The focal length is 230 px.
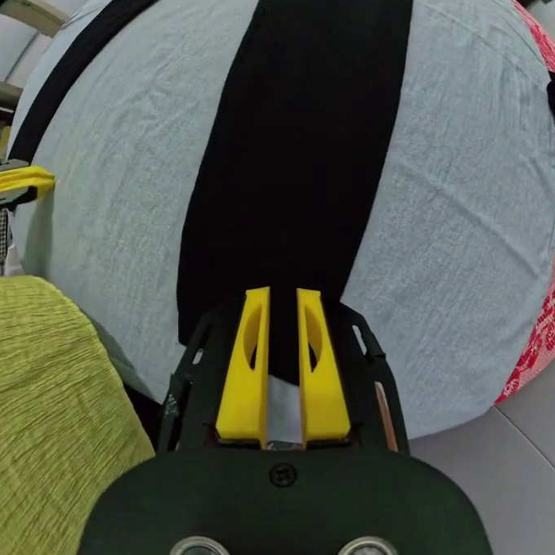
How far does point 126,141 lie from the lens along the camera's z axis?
0.197 metres

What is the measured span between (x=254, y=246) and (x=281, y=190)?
53mm

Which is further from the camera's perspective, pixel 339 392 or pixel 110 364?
pixel 110 364

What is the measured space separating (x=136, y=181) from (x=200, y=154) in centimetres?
7.5

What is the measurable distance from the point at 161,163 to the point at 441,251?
28.4 centimetres

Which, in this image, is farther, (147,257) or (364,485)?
(147,257)

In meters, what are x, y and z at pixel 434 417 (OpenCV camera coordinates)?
(0.193, 0.166, 0.202)

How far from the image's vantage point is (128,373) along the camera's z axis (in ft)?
0.756

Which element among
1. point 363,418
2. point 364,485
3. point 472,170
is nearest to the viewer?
point 364,485

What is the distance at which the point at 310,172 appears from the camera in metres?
0.186

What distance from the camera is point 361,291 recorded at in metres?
0.194

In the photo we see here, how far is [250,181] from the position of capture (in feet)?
0.627

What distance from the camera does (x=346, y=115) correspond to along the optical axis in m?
0.176

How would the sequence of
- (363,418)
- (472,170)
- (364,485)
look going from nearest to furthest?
(364,485) < (363,418) < (472,170)

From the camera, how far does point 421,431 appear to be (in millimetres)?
207

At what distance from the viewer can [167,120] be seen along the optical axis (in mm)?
191

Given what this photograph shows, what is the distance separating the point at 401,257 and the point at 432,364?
0.122 meters

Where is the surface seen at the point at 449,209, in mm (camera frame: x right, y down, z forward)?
(163, -70, 177)

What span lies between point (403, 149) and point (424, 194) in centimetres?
4.6

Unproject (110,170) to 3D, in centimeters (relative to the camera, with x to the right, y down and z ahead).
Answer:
(-18.6, -12.4, 20.2)

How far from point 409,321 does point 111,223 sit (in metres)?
0.324

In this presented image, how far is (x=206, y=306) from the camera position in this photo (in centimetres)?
20.8

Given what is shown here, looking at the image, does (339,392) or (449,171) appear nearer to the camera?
(339,392)
